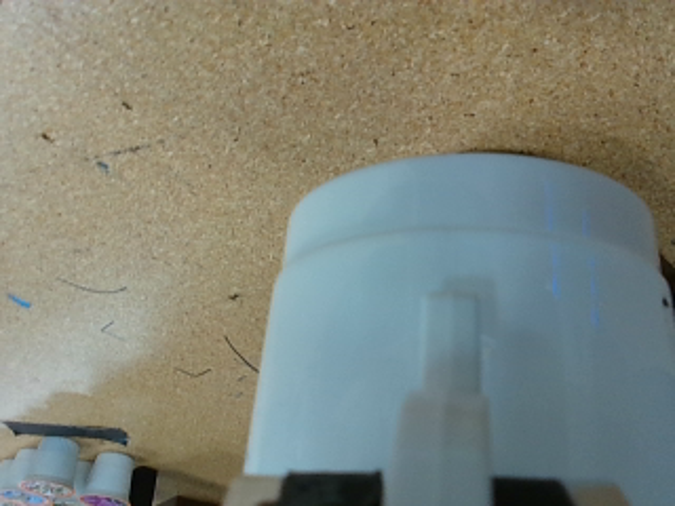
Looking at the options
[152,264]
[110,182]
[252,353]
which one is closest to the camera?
[110,182]

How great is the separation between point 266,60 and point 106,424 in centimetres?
44.3

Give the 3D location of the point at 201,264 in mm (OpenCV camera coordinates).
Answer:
(-83, 7, 363)

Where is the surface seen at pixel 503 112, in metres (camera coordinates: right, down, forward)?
(0.063, -0.056, 0.262)

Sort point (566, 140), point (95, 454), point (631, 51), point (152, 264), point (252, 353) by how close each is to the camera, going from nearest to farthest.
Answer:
point (631, 51) → point (566, 140) → point (152, 264) → point (252, 353) → point (95, 454)

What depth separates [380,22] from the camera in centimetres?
23.1

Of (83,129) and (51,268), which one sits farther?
(51,268)

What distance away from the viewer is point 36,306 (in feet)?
1.353

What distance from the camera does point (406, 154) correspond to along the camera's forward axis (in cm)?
28.5

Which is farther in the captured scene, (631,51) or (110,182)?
(110,182)

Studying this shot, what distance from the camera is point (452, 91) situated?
255 millimetres

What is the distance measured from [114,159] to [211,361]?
20.7 centimetres

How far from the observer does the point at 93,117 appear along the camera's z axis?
27.7 cm

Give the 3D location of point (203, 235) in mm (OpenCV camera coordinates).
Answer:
(-77, -9, 341)

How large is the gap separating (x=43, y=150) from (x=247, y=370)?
0.758 ft

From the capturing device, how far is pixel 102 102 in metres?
0.270

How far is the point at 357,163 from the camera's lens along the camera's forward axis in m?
0.290

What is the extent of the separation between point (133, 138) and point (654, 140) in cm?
22.2

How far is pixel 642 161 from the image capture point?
280mm

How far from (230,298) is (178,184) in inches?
4.03

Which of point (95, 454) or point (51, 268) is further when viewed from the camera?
point (95, 454)

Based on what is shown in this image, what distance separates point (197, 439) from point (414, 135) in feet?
1.400

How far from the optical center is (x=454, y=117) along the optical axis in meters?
0.265
